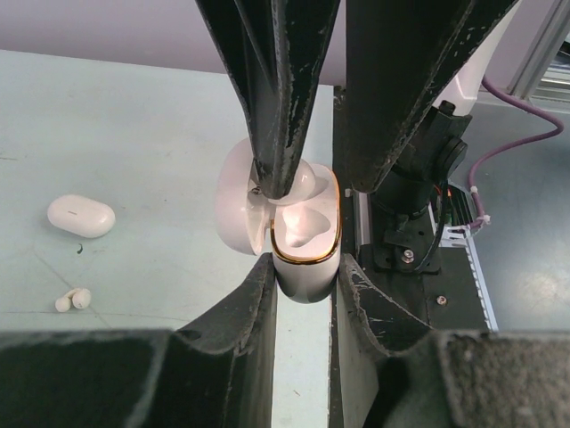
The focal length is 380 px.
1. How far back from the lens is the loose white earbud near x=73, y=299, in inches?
Roughly 13.7 in from the viewpoint.
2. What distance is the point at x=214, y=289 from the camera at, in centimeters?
It's 37.2 cm away.
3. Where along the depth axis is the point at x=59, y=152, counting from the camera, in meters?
Depth: 0.491 m.
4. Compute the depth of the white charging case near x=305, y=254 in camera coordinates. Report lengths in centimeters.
It's 11.5 cm away.
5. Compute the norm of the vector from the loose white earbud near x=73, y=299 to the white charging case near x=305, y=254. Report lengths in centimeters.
It's about 30.7 cm.
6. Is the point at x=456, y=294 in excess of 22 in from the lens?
No.
